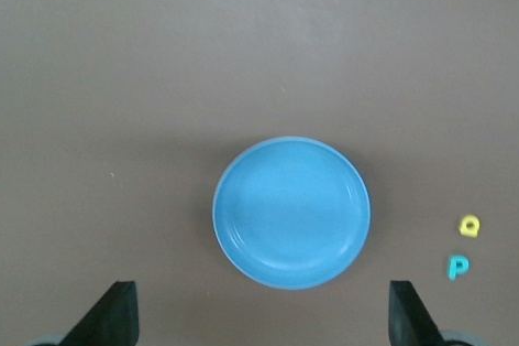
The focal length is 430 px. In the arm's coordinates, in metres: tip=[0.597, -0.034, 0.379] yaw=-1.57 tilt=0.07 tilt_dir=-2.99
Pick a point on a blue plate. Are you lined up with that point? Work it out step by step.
Blue plate: pixel (290, 212)
Where the gripper would land: (280, 129)
Error right in the image ≈ 0.011 m
Error up in the image ≈ -0.107 m
Image right, in the arm's axes = (cos(yaw), sin(yaw)) = (cos(-1.57), sin(-1.57)) = (0.001, -1.000)
Image up, in the arm's axes = (-sin(yaw), cos(yaw)) = (1.000, 0.001)
Move = error right * image right + error up * image up = 0.011 * (0.001, -1.000) + (-0.107) * (1.000, 0.001) = (-0.107, -0.011) m
Target = tip + move = (0.597, -0.034) + (-0.107, -0.011) = (0.490, -0.045) m
Distance to move = sqrt((-0.107)^2 + (-0.011)^2) = 0.108 m
Lined up (within 0.02 m)? 0.108 >= 0.02, so no
